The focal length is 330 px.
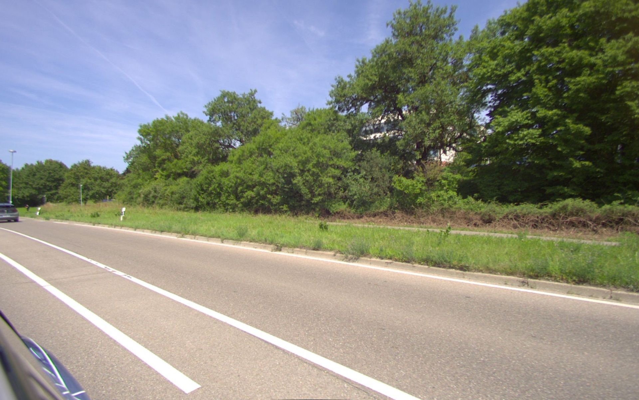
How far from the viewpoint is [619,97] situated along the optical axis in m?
10.7

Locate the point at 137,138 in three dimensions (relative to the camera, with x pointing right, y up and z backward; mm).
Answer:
(-21944, 7242, -41132)

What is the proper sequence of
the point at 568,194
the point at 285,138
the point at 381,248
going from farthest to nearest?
the point at 285,138
the point at 568,194
the point at 381,248

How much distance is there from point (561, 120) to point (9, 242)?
21.0 metres

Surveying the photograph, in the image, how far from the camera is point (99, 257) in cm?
902

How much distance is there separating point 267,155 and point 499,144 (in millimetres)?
14055

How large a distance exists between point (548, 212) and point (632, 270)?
23.7 feet

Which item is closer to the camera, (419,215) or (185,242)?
(185,242)

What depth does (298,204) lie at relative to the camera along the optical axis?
63.3 feet

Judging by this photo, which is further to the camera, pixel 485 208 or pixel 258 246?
pixel 485 208

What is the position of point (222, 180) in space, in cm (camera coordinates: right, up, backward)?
(-663, 127, -2401)

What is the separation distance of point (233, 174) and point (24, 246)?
39.6ft

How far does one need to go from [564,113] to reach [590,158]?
3.05 m

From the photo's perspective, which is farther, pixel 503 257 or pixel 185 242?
pixel 185 242

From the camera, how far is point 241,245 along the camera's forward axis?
1072cm

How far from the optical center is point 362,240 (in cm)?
892

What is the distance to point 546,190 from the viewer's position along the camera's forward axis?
548 inches

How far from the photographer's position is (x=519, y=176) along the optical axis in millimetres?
13028

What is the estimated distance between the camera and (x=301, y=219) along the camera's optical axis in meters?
15.0

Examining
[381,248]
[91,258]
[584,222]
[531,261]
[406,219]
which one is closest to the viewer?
[531,261]

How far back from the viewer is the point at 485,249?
702 centimetres

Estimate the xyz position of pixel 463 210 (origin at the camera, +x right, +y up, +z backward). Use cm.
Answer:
(597, -47, -1328)

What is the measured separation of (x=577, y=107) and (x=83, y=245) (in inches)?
716
